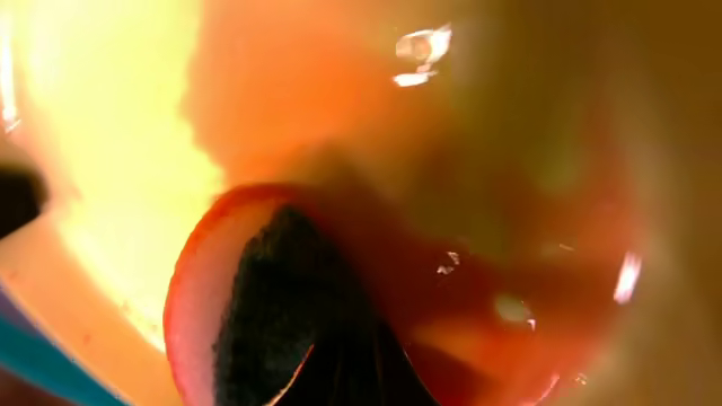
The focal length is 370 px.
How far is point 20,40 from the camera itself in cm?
9.5

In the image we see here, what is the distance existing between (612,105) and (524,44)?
0.062 ft

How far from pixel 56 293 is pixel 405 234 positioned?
0.137m

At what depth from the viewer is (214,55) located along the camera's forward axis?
77 mm

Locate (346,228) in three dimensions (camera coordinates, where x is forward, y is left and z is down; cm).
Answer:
(9.0, 0.3, 0.7)

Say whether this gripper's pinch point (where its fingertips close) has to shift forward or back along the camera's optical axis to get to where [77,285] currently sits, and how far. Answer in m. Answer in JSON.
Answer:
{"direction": "forward", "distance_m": 0.042}

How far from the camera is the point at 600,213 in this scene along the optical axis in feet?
0.238

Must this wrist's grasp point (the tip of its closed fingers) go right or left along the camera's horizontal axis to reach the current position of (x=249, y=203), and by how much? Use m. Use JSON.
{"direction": "left", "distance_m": 0.028}

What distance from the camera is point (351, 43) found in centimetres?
7.1

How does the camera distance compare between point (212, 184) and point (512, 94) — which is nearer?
point (512, 94)

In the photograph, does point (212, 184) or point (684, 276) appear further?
point (212, 184)

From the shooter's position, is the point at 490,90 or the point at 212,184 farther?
the point at 212,184

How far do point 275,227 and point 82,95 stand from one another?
2.46 inches

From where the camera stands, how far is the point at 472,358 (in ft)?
0.312

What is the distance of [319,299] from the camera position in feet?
0.299

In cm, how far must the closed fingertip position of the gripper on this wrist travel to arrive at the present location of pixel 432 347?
2.0

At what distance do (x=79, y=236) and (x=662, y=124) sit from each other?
0.542 feet

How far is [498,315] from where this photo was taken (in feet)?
0.289

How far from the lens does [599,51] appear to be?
2.37 inches

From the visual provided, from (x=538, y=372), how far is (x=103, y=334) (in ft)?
0.505

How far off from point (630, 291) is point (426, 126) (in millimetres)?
56

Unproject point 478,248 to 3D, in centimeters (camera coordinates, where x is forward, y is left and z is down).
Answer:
(8.1, -2.7, 1.0)

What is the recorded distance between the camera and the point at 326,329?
0.278 feet

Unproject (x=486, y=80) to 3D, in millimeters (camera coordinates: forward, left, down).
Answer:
(66, -23, -22)

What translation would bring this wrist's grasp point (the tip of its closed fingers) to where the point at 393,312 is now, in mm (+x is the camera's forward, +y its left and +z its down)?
(1, -9, -6)
